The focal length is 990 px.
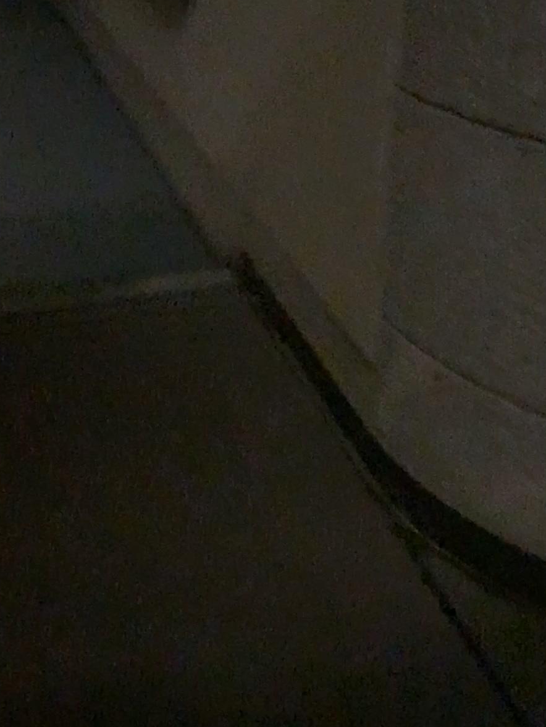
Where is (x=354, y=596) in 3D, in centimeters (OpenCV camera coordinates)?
(16, 47, 203)

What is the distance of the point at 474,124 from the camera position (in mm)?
1688

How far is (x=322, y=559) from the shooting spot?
6.95 feet

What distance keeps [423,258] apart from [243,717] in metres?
0.90

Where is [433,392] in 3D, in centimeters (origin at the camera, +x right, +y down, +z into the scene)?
(33, 6, 201)

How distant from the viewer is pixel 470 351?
189 cm

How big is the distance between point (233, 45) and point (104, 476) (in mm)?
1307

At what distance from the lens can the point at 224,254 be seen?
3.30 metres

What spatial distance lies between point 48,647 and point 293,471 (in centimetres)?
70

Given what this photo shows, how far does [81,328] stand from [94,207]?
90cm

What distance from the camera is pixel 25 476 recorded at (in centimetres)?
237

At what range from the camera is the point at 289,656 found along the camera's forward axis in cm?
190

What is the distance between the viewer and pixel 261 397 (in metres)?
2.64

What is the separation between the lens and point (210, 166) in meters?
3.31

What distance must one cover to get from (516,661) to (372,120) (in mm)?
1079

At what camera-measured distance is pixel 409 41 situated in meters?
1.77

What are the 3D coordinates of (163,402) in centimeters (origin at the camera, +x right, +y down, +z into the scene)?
(-28, 10, 262)
